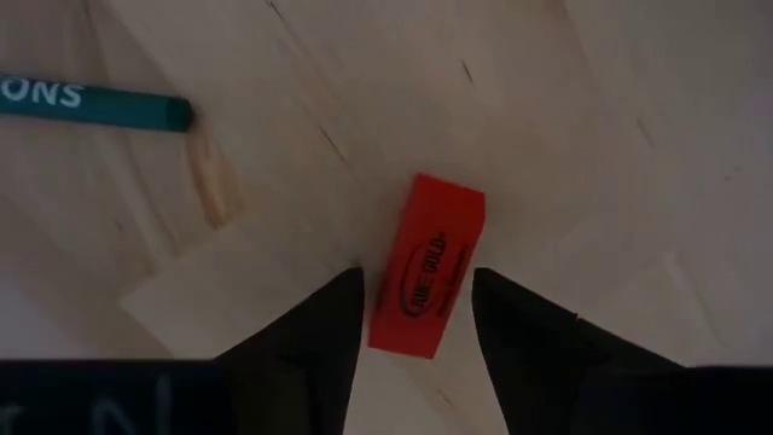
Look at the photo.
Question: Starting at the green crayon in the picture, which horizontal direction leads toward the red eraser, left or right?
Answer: Right

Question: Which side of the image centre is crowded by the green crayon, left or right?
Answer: Left

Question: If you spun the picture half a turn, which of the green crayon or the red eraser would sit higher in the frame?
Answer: The red eraser

